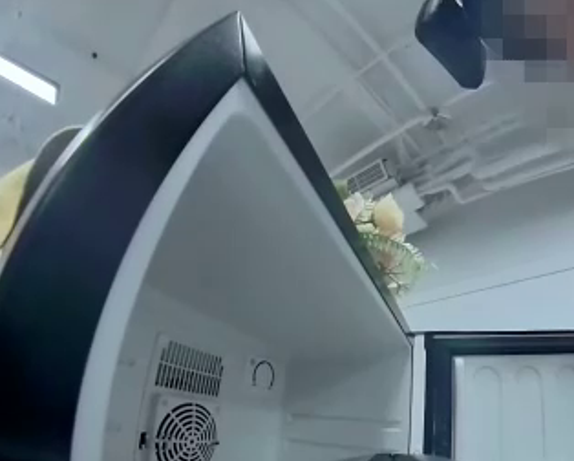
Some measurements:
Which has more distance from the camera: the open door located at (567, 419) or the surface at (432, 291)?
The surface at (432, 291)
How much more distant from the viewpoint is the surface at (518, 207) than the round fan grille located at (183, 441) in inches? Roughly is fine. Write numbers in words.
Sixty-five inches
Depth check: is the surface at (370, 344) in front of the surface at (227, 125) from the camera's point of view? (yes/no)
No
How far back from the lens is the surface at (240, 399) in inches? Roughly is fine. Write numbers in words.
Thirteen inches
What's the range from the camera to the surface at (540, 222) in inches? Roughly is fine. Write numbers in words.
Sixty-six inches
